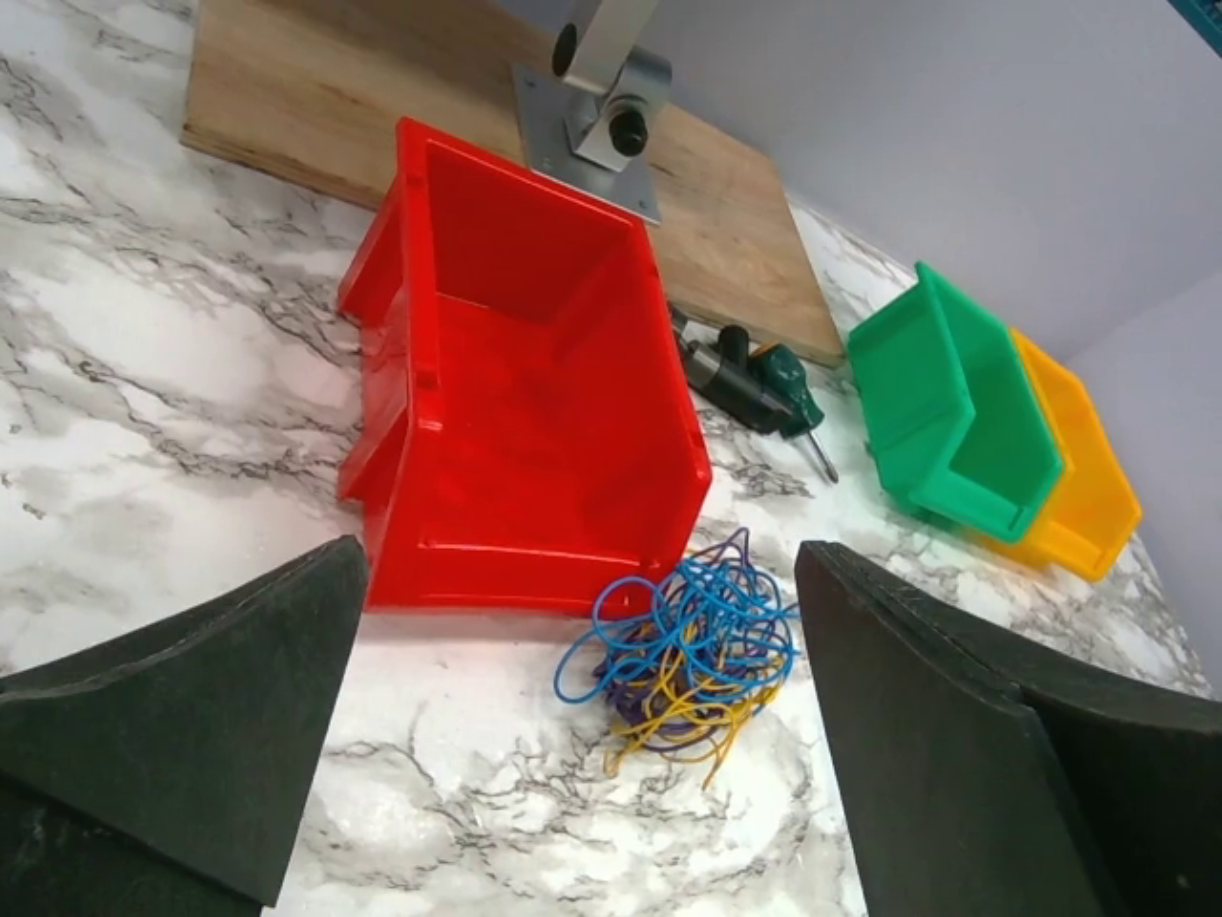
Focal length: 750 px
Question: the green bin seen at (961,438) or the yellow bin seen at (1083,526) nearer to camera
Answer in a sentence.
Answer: Between the yellow bin seen at (1083,526) and the green bin seen at (961,438), the nearer to the camera turns out to be the green bin.

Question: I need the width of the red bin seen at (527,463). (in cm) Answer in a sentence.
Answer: To fit around the red bin seen at (527,463), the fingers should spread 13 centimeters.

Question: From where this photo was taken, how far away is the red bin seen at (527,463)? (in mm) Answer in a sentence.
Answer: The distance between the lens and the red bin seen at (527,463) is 339 millimeters.

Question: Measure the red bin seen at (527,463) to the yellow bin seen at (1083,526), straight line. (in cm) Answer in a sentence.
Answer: The estimated distance from the yellow bin seen at (1083,526) to the red bin seen at (527,463) is 51 centimeters.

